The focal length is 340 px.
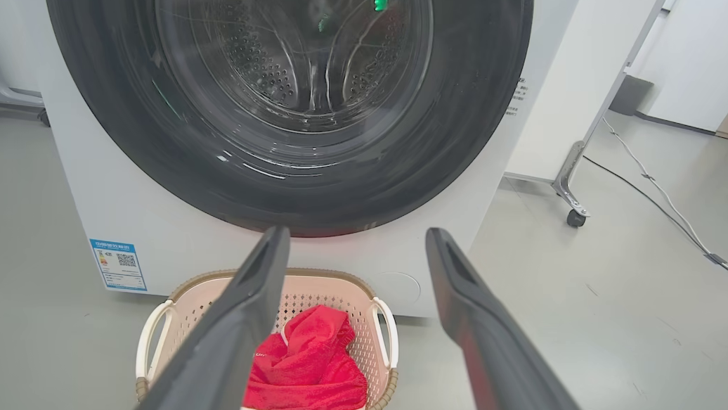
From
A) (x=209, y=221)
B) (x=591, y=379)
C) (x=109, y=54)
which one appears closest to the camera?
(x=109, y=54)

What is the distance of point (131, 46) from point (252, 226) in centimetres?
22.0

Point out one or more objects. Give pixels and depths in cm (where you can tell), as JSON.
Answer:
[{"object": "basket", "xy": [157, 327]}, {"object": "washing machine", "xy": [545, 39], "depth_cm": 33.5}, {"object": "red clothes", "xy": [307, 363], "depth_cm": 38.9}]

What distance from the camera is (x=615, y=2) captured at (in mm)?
781

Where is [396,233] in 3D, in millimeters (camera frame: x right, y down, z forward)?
(45, 38, 462)

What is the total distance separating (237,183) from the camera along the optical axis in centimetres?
38.2

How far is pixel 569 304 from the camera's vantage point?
79.6 centimetres

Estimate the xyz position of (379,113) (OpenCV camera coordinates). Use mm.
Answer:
(17, -101, 378)

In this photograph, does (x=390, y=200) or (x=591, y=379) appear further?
(x=591, y=379)

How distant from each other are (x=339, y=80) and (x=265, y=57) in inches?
3.30

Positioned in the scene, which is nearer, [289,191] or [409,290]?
[289,191]

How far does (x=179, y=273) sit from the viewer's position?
48.5cm

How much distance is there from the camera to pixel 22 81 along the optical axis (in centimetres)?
89.2

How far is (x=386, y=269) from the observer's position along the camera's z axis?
1.655ft

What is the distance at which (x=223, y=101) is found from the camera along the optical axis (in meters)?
0.370

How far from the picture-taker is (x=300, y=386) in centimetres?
37.7

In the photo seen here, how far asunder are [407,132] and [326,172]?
0.325ft

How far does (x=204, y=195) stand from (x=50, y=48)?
195 millimetres
